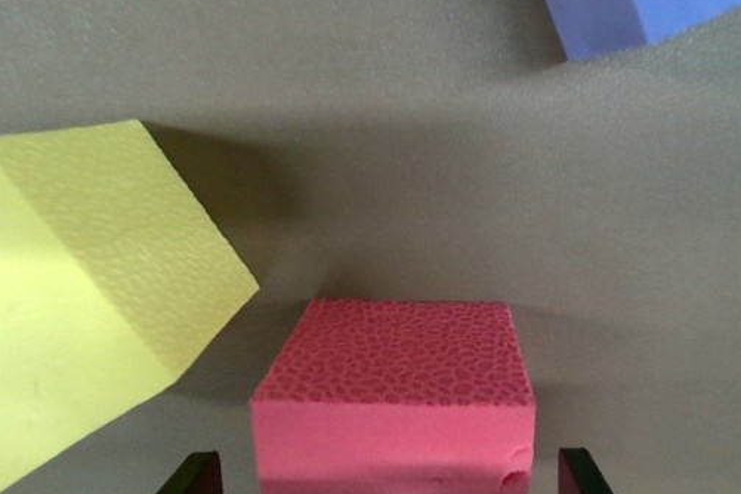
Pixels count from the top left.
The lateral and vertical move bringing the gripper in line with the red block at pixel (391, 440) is 3 mm right and 24 mm up.
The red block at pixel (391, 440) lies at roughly 123 mm from the camera.
